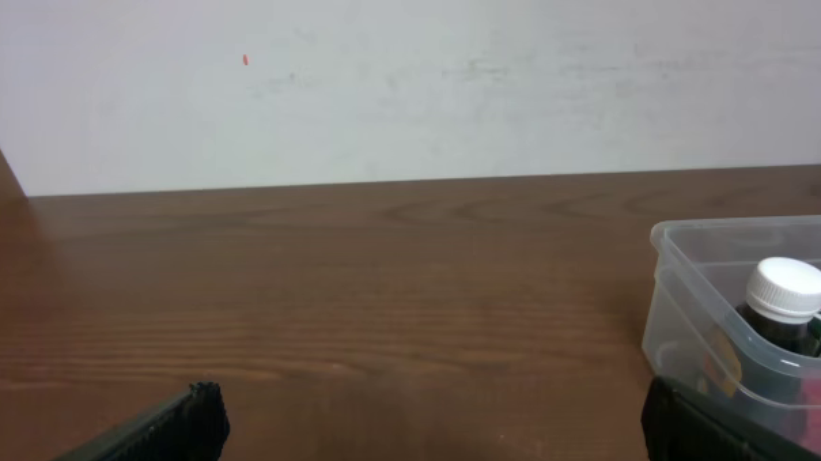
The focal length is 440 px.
The approach depth from the fingertips to the white cap at (787, 287) is about 11cm.
From the hand's current position, the white cap at (787, 287) is to the right.
